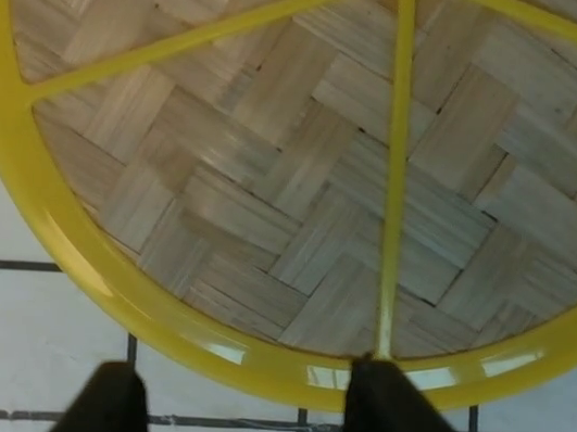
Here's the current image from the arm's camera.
lens-to-spot at (339, 419) distance - 27.2 centimeters
the spot at (494, 45) distance to camera - 24.2 centimeters
depth reading for the spot at (17, 117) - 24.2 centimeters
the spot at (309, 159) camera distance - 23.9 centimeters
true distance the spot at (17, 117) to the spot at (76, 344) - 6.3 centimeters
the spot at (473, 73) camera range - 24.1 centimeters
the spot at (356, 134) distance from lens - 23.9 centimeters
